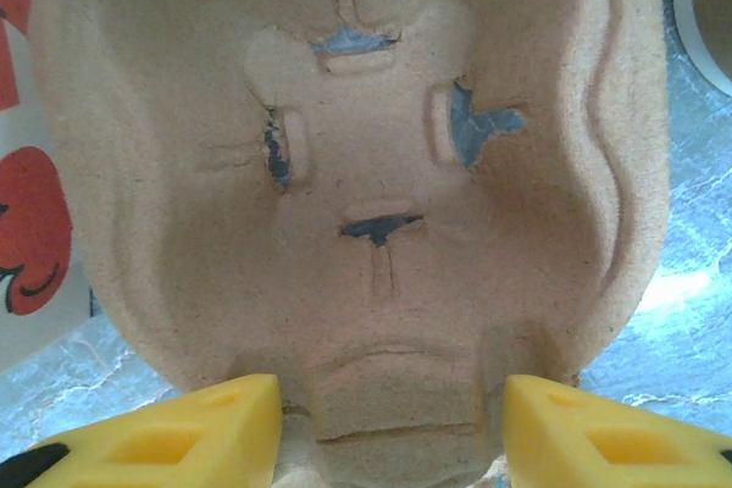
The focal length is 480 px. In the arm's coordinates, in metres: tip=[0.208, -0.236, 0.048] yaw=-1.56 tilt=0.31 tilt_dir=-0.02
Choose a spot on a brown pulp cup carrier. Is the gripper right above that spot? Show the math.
Brown pulp cup carrier: pixel (177, 34)
Spot straight below the gripper: (390, 397)
Error right in the image ≈ -0.038 m
Error up in the image ≈ 0.070 m
Image right, in the arm's axes = (cos(yaw), sin(yaw)) = (cos(-1.56), sin(-1.56)) = (0.011, -1.000)
Image up, in the arm's axes = (-sin(yaw), cos(yaw)) = (1.000, 0.011)
Move = error right × image right + error up × image up = -0.038 × (0.011, -1.000) + 0.070 × (1.000, 0.011) = (0.070, 0.039) m
Goal = tip + move = (0.208, -0.236) + (0.070, 0.039) = (0.278, -0.197) m
Distance to move = √(0.070² + 0.039²) = 0.080 m
Lined up (within 0.02 m)? 0.080 ≥ 0.02, so no
